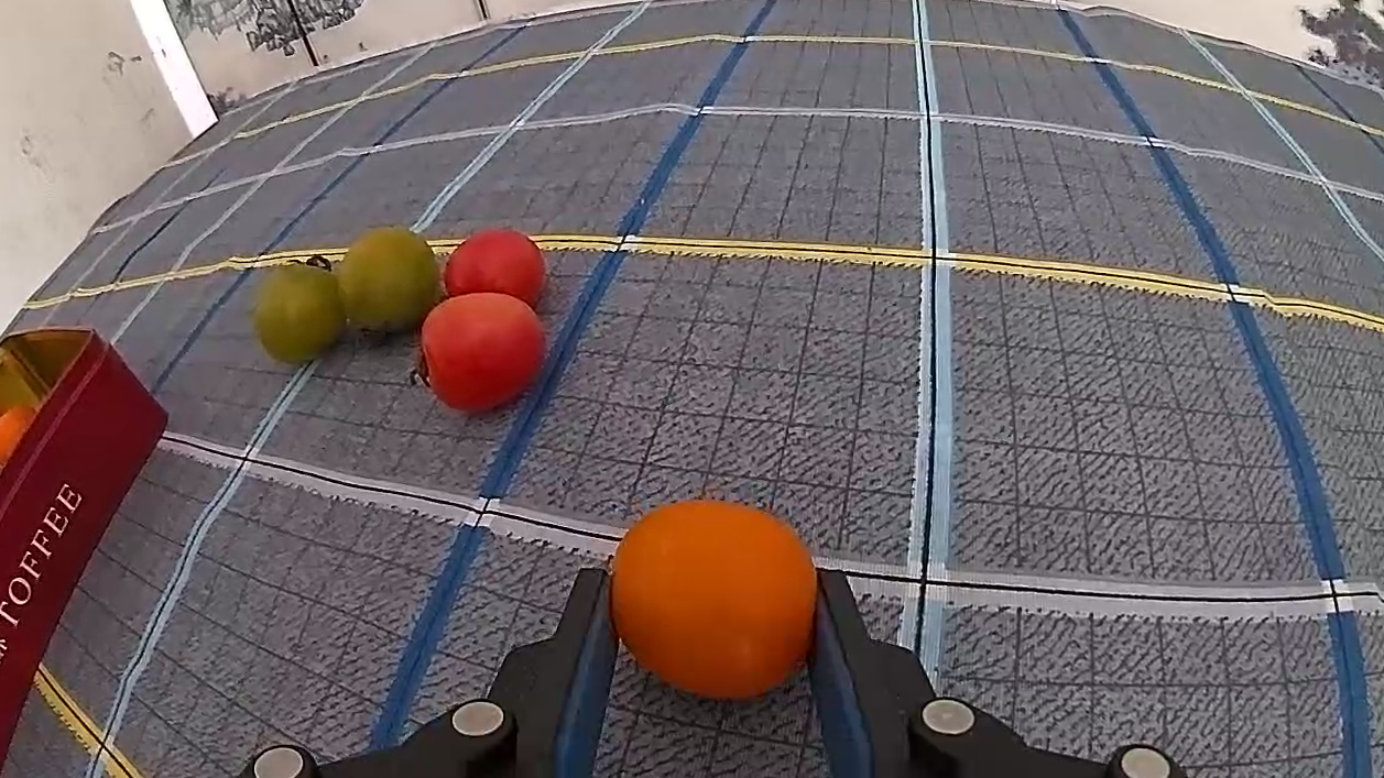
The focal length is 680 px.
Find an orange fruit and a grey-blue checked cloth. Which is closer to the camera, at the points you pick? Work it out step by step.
Orange fruit: at (715, 595), depth ≈ 10.3 cm
Grey-blue checked cloth: at (1044, 440), depth ≈ 14.8 cm
Depths: 10.3 < 14.8
Closer to the camera: orange fruit
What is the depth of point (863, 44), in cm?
33.5
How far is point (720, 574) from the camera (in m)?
0.105
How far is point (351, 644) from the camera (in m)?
0.138
